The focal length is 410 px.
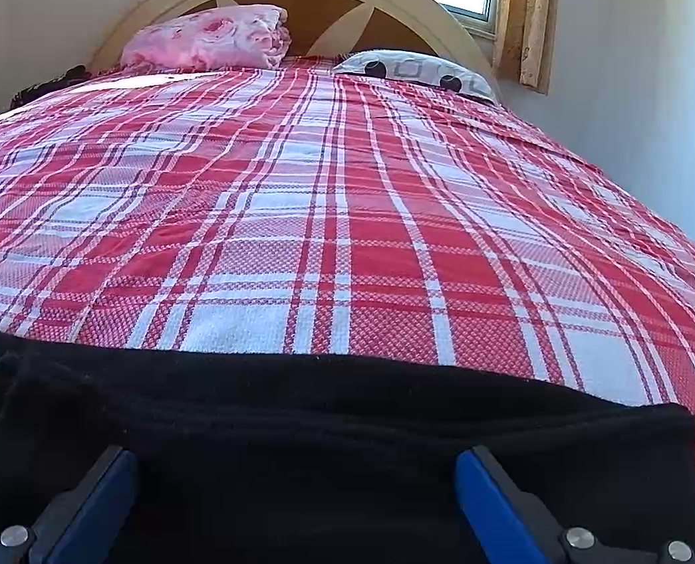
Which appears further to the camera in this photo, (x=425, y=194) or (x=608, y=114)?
(x=608, y=114)

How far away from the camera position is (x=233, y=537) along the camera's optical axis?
9.1 centimetres

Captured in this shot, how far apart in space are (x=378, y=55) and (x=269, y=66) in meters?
0.417

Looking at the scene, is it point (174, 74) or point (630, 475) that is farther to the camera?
point (174, 74)

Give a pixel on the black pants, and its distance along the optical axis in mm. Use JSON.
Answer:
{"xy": [289, 474], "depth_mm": 102}

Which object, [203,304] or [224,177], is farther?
[224,177]

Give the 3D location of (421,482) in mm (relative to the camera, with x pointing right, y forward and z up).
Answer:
(23, 108, -58)

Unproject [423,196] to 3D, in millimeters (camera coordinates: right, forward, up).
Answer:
(64, 329, 71)

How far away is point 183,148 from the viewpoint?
40.2 centimetres

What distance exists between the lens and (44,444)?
0.090 metres

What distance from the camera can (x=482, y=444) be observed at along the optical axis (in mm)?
117

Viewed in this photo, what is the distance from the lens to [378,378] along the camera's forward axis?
5.04 inches

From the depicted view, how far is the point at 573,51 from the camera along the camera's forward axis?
1561 mm

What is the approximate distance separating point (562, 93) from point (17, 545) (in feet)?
7.377

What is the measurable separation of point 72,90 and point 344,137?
939 mm

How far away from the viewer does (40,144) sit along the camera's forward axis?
406mm

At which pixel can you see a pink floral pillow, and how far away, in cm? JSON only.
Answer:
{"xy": [217, 35], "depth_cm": 109.9}

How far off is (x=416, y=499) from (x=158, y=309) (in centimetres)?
13.2

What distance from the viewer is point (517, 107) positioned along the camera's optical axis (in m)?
1.734
